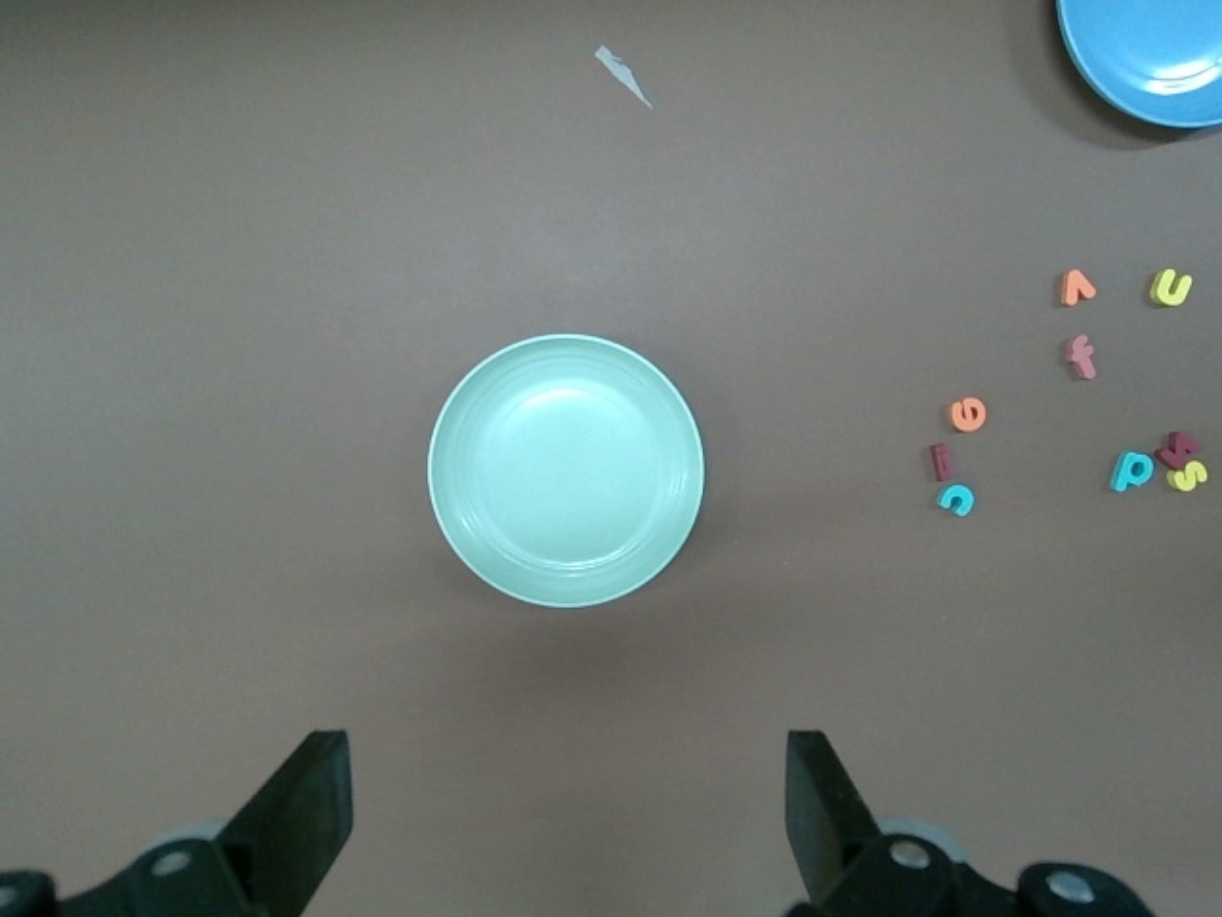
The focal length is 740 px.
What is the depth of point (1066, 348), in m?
0.56
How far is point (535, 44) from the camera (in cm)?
52.0
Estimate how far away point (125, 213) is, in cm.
52.7
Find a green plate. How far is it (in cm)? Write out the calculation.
Position in the image: (564, 472)
Edge pixels: (469, 373), (663, 567)
Span in pixels = sqrt((663 - 469)**2 + (567 - 373)**2) = 274 px
Physical span ~ 19.8 cm
Depth = focal length * physical span / span in pixels = 740 * 19.8 / 274 = 53.5 cm
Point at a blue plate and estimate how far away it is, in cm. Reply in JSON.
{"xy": [1146, 56], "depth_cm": 52.7}
